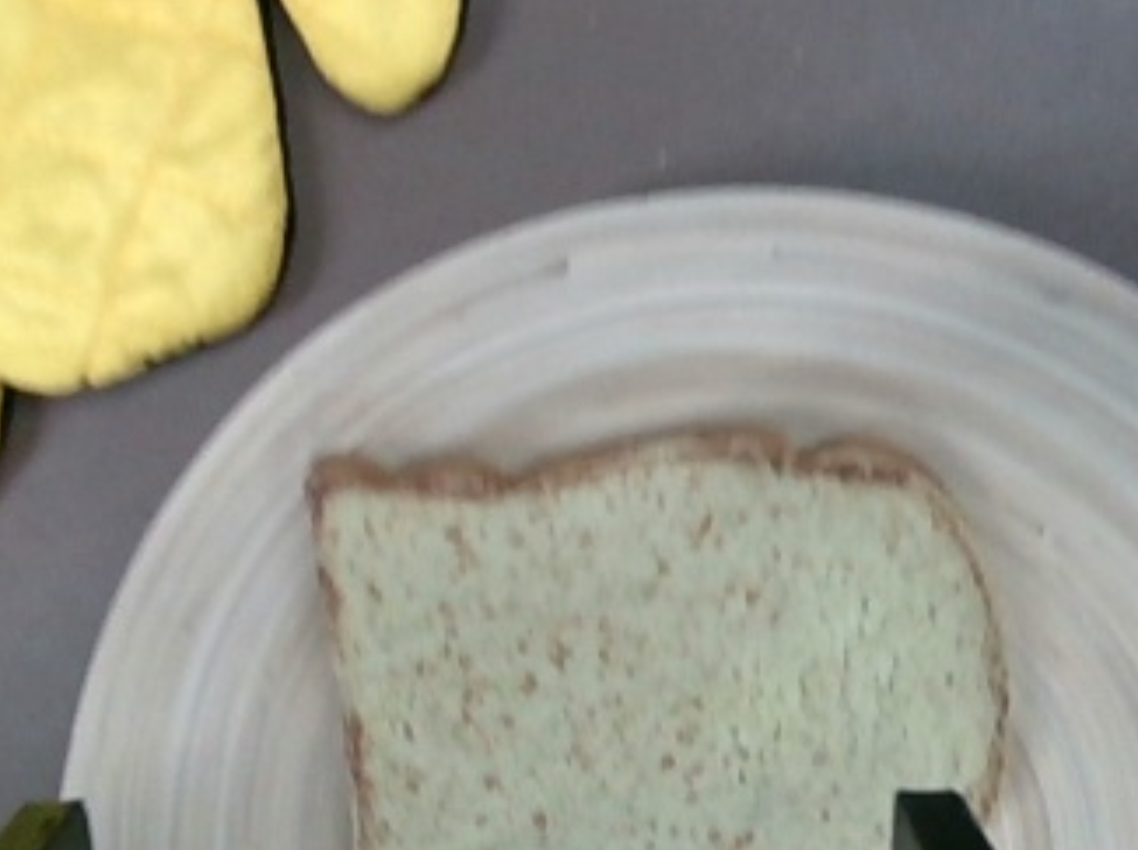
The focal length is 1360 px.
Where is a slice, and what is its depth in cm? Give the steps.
Pixel: (653, 673)
Edge pixels: (348, 722), (995, 642)
Apparent span = √((995 − 348)² + (722 − 642)²) = 652 px
Real span ≈ 13.8 cm
Distance from the camera = focal length × real span ÷ apparent span = 1360 × 13.8 ÷ 652 = 28.8 cm
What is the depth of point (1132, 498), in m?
0.287
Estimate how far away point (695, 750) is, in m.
0.290
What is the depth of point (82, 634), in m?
0.337
